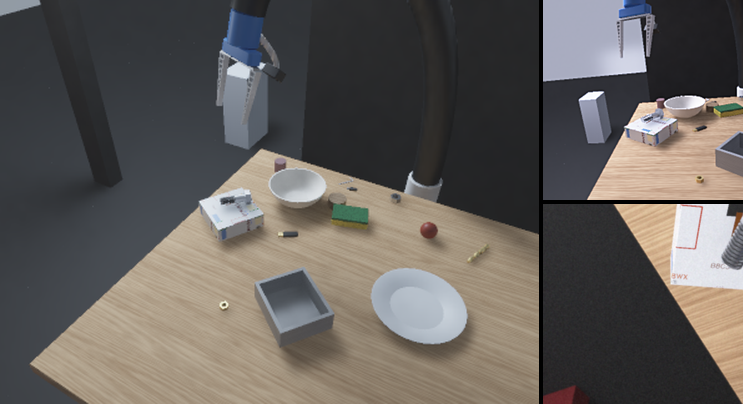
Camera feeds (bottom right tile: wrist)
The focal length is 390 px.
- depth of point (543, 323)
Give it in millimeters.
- Estimated at 1387 millimeters.
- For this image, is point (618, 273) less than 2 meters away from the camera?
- yes
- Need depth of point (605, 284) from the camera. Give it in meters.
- It's about 1.257 meters away.
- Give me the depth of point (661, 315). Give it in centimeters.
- Depth: 133.7 centimeters.
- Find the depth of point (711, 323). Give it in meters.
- Somewhere near 0.427 meters.
